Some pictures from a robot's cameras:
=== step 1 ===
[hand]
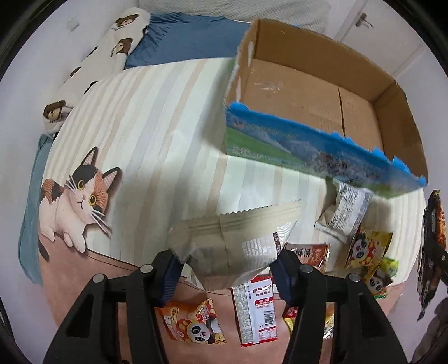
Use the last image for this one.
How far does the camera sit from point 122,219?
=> 5.8 inches.
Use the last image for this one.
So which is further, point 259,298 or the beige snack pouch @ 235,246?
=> Point 259,298.
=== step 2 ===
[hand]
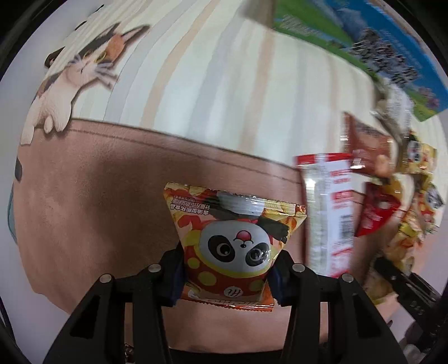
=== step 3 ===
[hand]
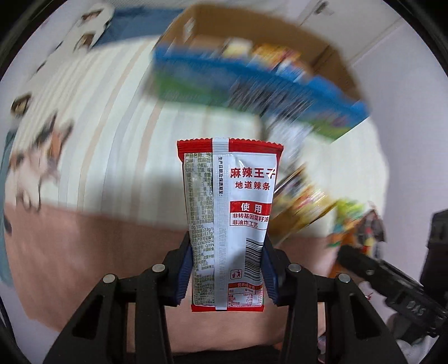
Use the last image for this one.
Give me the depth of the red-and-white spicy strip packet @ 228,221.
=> 3.7 inches.
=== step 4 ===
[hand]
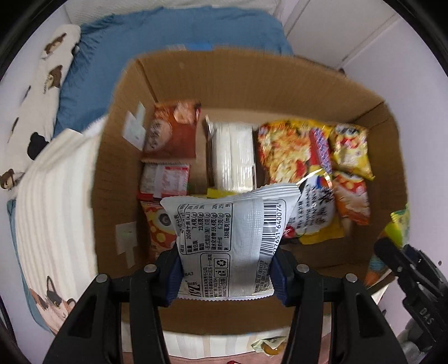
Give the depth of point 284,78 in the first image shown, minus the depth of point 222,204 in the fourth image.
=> 5.3 inches.
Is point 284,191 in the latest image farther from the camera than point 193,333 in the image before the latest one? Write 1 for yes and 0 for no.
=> 0
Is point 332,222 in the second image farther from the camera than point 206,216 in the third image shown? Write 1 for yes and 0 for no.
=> 1
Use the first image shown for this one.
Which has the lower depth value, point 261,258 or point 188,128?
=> Point 261,258.
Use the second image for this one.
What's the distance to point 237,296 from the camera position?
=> 3.0 inches.
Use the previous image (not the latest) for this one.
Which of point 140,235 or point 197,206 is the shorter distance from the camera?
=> Point 197,206.
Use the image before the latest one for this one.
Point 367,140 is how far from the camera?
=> 11.8 inches.
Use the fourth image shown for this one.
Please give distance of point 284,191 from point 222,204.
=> 1.4 inches.
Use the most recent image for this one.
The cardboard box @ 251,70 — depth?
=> 5.8 inches.
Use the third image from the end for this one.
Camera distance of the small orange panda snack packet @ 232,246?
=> 2.9 inches.
